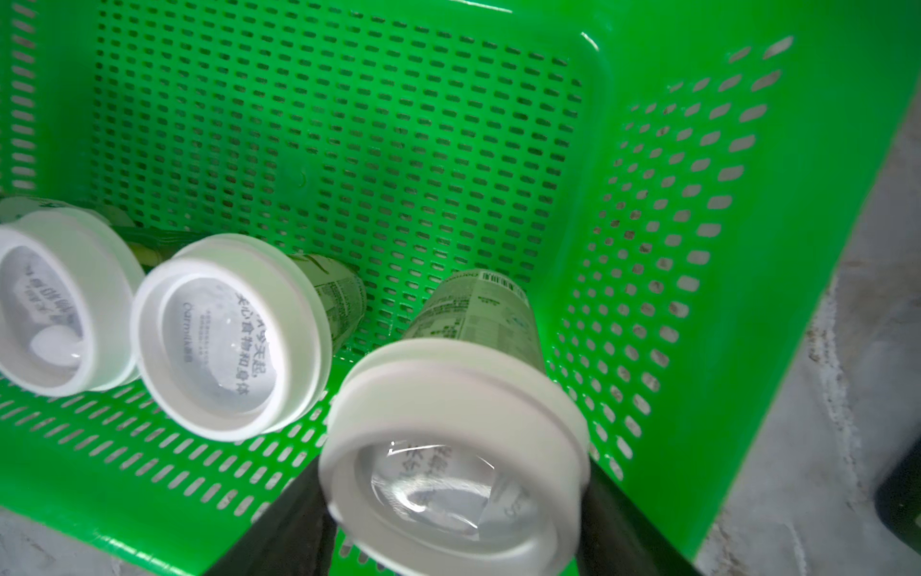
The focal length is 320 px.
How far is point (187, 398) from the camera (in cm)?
12.0
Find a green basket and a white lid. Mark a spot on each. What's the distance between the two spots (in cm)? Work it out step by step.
Green basket: pixel (638, 154), depth ≈ 13.0 cm
White lid: pixel (452, 402), depth ≈ 6.5 cm
Offset across the image ≈ 10.3 cm
Depth offset = 13.0 − 6.5 = 6.5 cm
Straight-line distance = √(offset across the image² + depth offset²) = √(10.3² + 6.5²) = 12.2 cm
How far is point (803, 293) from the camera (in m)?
0.071
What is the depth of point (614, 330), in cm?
12.3
